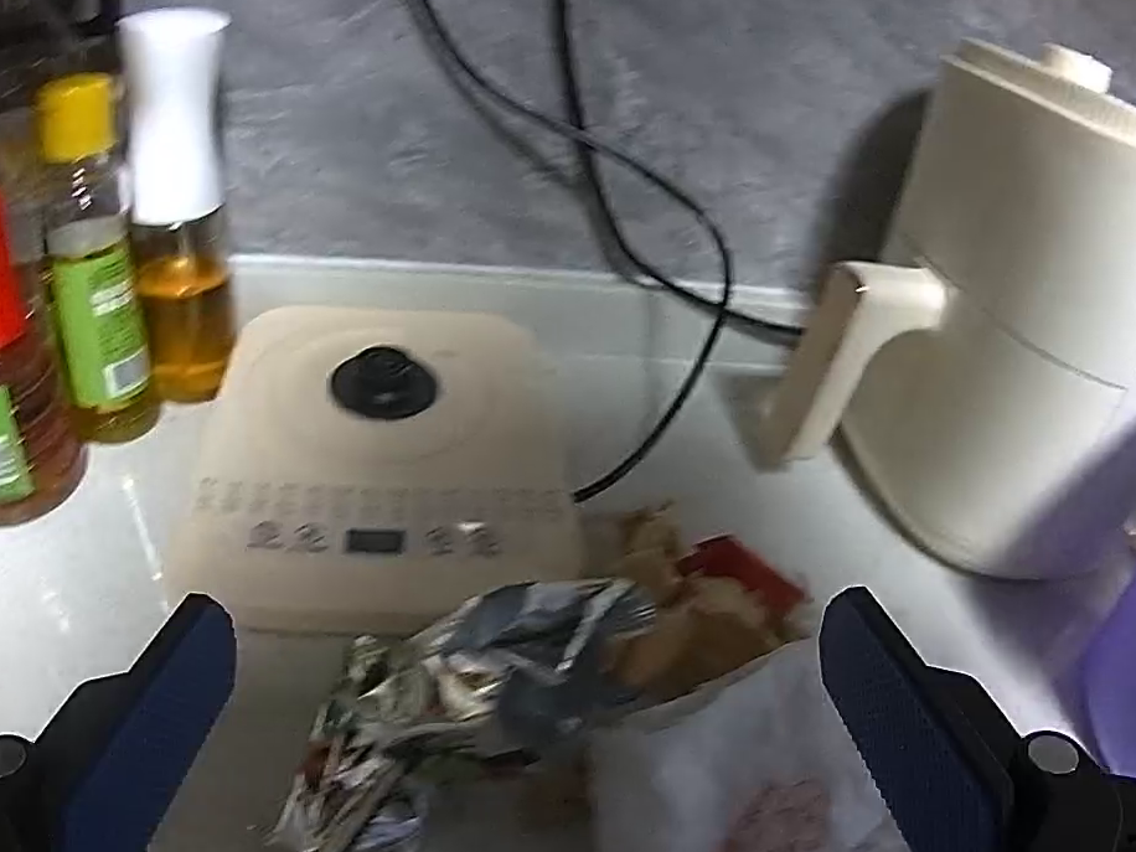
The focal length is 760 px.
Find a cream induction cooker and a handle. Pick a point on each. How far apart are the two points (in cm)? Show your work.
Cream induction cooker: pixel (383, 459), depth ≈ 34.5 cm
Handle: pixel (872, 303), depth ≈ 33.8 cm
Gap in the image plane ≈ 24.3 cm
Depth gap = 34.5 − 33.8 = 0.7 cm
Total distance = √(gap in the image plane² + depth gap²) = √(24.3² + 0.7²) = 24.3 cm
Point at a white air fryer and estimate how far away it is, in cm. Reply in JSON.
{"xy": [1010, 375], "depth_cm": 30.6}
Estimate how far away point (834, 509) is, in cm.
39.8
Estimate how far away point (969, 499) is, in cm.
33.9
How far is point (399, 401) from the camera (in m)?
0.378
